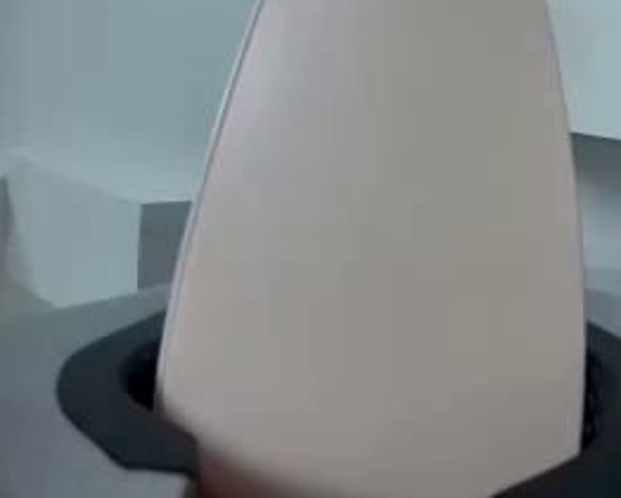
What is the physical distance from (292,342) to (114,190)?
36.63 inches

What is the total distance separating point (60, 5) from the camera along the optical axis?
35.01 inches

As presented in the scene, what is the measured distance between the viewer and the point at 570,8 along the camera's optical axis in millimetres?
528

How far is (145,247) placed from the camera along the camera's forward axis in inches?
34.91

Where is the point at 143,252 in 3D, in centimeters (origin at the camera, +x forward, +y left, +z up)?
(88.9, 40.4, -2.5)

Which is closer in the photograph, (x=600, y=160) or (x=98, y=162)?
(x=600, y=160)

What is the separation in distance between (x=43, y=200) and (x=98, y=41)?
48.3cm

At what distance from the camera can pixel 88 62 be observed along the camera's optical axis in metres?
0.928

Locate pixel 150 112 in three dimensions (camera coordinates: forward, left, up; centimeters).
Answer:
(93.4, 46.0, 34.8)

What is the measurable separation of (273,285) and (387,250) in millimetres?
23

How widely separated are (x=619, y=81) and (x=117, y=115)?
1221mm

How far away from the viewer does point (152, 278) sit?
36.88 inches

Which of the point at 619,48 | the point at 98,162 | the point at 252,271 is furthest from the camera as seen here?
the point at 98,162

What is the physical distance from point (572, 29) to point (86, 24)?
134.6 cm

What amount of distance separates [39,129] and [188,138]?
60.4cm

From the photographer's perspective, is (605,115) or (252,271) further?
(605,115)

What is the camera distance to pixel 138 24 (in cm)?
84.8

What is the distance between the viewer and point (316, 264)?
74 mm

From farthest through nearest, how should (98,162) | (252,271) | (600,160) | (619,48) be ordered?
(98,162) → (600,160) → (619,48) → (252,271)

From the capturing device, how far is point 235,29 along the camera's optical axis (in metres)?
0.794

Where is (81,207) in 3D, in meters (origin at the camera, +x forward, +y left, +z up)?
(0.891, 0.591, 0.069)

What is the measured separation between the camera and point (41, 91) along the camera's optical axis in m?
1.007

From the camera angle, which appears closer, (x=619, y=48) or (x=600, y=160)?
(x=619, y=48)
